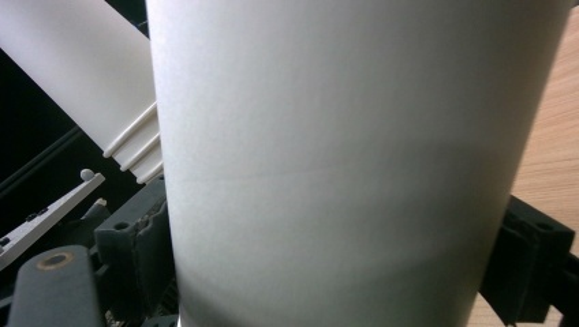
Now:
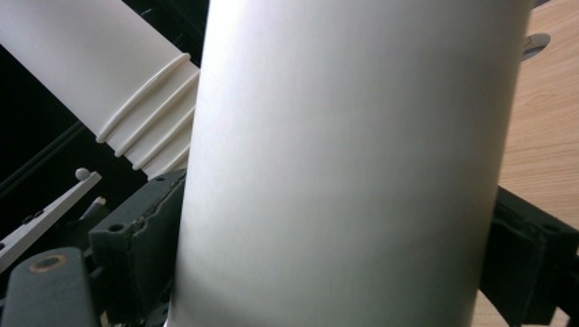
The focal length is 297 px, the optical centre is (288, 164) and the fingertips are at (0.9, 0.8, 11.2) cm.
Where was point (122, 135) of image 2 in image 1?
[128, 152]
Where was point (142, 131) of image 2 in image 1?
[147, 149]
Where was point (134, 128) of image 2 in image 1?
[140, 147]
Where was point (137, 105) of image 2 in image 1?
[140, 127]
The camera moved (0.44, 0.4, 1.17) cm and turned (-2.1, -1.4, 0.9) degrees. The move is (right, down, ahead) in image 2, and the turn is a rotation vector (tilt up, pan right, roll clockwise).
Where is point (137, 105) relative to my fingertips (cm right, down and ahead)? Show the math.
Match in image 1: (140, 127)
Lens distortion: small, but the point shifts too little to triangulate reliably
Estimated depth ≈ 17.5 cm
Right of the camera = (x - centre x) * depth / focal length = (137 - 288) * 17.5 / 297 = -8.9 cm
Down from the camera = (y - centre y) * depth / focal length = (105 - 164) * 17.5 / 297 = -3.5 cm
From the fingertips = (right, down, depth) - fingertips = (-8.9, -3.5, 17.5) - (0.9, 0.8, 11.2) = (-9.8, -4.3, 6.3) cm
Between the fingers? no
